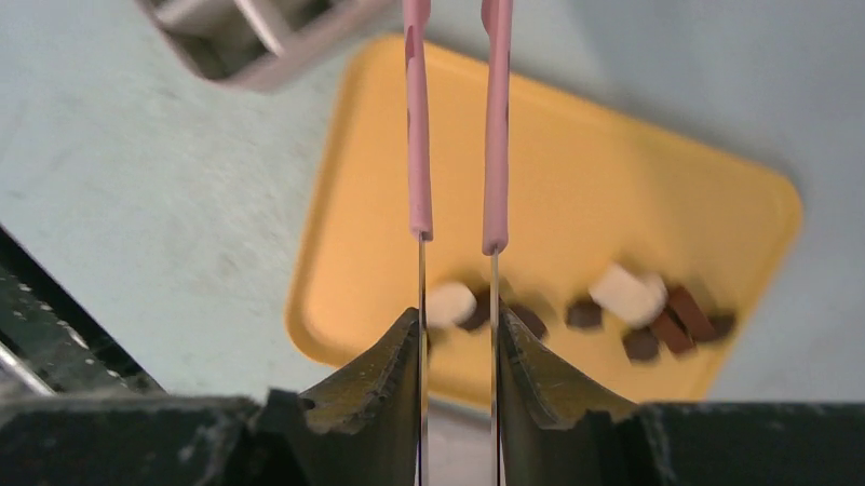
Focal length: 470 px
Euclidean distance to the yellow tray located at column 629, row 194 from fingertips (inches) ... 8
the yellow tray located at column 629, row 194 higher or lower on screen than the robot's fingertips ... higher
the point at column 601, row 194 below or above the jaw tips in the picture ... above
